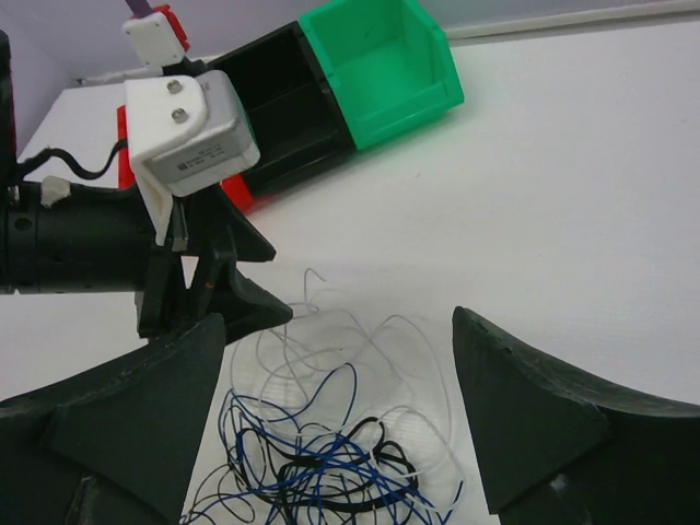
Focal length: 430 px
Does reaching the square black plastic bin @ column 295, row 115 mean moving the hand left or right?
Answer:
left
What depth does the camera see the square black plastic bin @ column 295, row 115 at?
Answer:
roughly 21 in
